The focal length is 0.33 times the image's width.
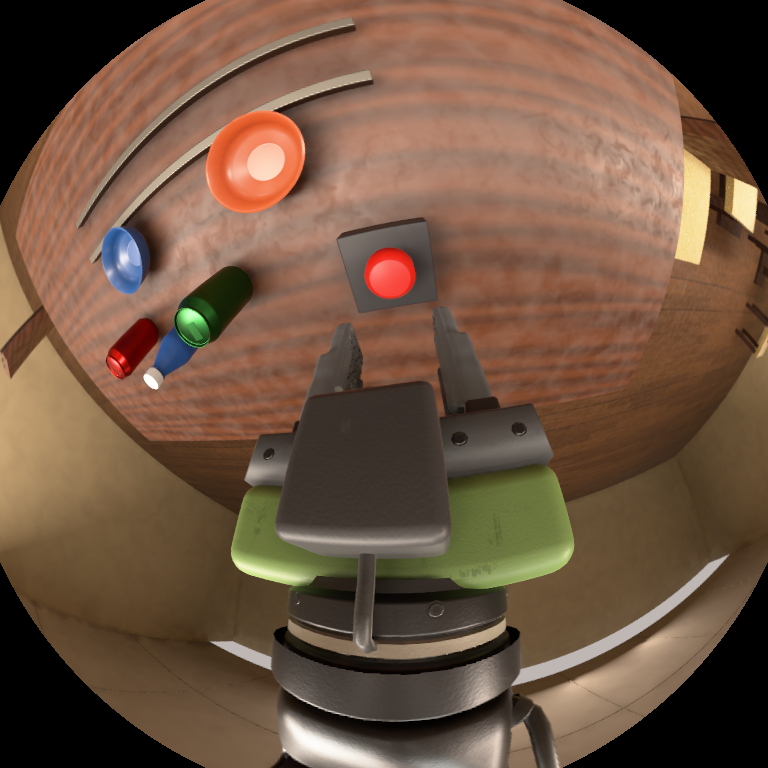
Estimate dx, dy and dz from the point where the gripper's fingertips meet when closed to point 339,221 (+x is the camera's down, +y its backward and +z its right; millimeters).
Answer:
(-163, -104, -60)

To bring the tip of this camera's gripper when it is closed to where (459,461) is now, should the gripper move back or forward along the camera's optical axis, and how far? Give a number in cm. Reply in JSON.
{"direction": "back", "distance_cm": 9.2}

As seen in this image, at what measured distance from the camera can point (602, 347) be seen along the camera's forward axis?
1.206 feet

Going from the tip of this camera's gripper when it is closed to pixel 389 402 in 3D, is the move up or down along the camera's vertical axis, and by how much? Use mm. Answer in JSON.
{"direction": "down", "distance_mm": 35}

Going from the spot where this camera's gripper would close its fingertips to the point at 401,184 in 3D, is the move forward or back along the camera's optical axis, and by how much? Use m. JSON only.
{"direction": "forward", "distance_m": 0.071}

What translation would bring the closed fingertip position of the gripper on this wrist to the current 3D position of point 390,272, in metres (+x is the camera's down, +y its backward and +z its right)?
(-0.081, -0.085, 0.000)

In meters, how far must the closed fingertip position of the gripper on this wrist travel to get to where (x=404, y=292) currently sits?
0.125

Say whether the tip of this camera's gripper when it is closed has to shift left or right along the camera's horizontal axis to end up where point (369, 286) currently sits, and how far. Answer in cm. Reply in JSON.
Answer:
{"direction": "left", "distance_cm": 2.2}

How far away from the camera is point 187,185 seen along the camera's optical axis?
19.3 cm

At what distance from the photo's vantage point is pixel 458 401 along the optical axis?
0.294 feet

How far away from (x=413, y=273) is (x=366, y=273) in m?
0.049

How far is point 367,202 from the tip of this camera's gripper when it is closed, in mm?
200

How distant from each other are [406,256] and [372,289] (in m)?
0.051

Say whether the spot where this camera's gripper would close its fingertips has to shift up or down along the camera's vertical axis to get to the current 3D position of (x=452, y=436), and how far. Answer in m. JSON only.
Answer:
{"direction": "down", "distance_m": 0.046}

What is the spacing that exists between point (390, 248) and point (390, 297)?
55 mm

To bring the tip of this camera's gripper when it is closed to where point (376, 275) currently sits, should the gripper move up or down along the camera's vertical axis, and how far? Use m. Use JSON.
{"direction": "up", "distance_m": 0.079}

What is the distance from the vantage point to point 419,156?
200mm

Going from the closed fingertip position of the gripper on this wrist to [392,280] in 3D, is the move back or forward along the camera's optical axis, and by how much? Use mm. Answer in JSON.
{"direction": "forward", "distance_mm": 90}

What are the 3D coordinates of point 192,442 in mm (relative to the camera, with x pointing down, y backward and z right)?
(636, -2181, -2082)

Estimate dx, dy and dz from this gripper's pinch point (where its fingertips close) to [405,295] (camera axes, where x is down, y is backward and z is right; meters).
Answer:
(-0.075, -0.137, 0.019)
